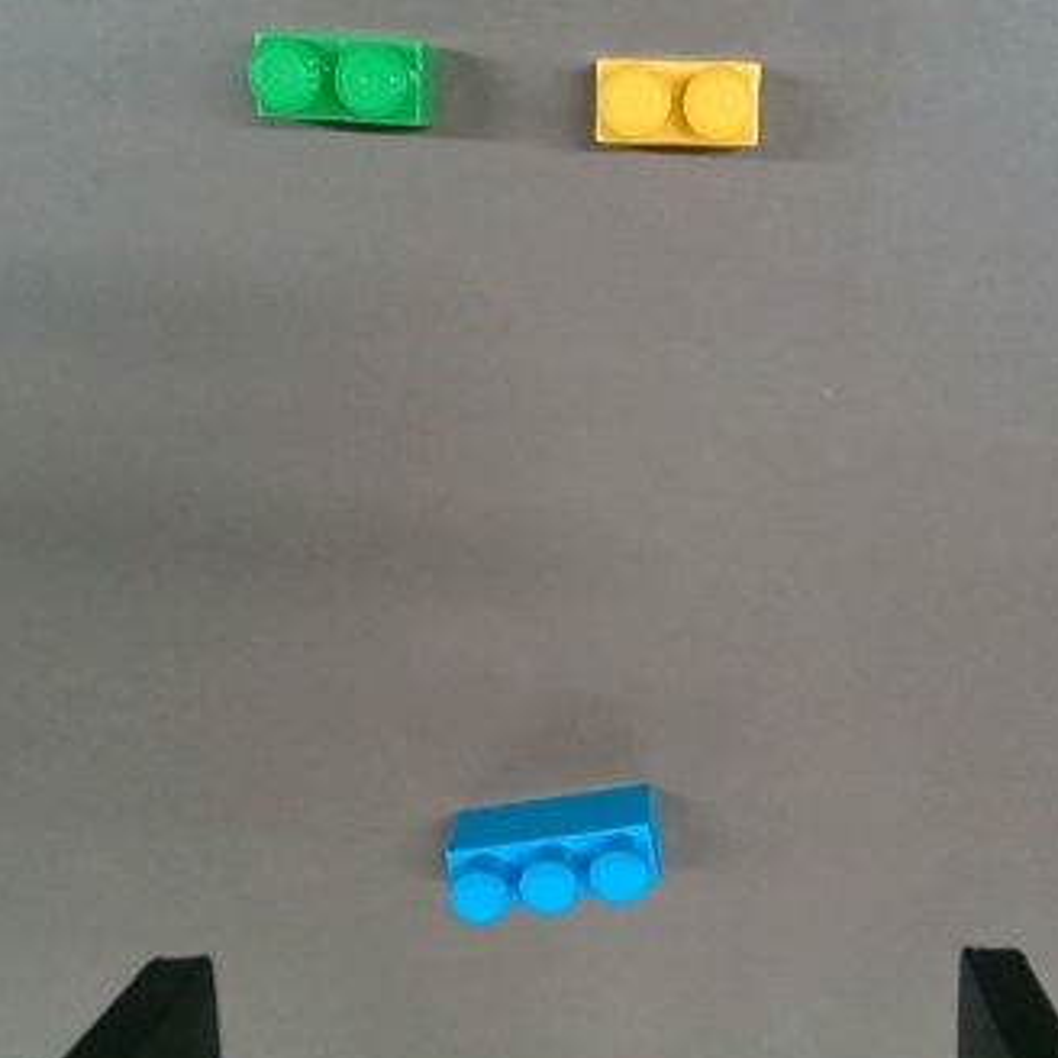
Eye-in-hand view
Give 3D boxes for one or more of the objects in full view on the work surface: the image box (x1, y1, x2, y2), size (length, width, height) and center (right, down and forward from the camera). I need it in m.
yellow toy brick: [594, 55, 761, 148], [0.059, 0.032, 0.052], [0.058, -0.166, 0.481] m
green toy brick: [248, 29, 439, 129], [0.066, 0.033, 0.049], [-0.069, -0.175, 0.494] m
blue toy brick: [445, 784, 664, 926], [0.097, 0.035, 0.053], [0.014, 0.146, 0.587] m

